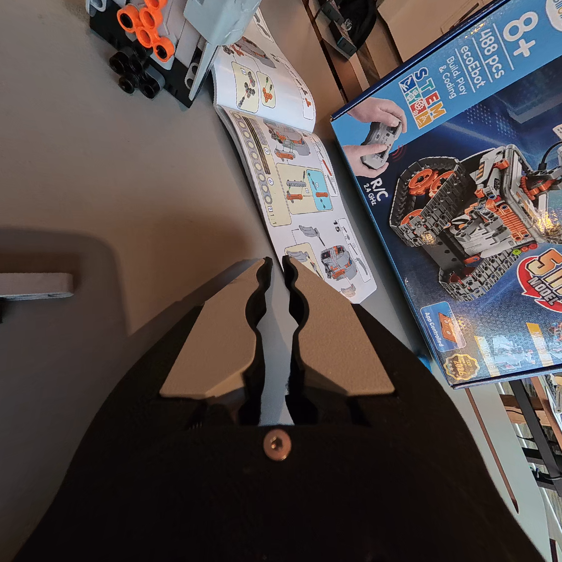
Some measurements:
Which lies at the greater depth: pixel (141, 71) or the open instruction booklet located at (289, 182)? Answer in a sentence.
It would be the open instruction booklet located at (289, 182).
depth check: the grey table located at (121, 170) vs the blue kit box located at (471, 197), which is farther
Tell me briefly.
Farther: the blue kit box
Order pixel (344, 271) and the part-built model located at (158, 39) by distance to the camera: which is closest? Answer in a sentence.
The part-built model located at (158, 39) is in front.
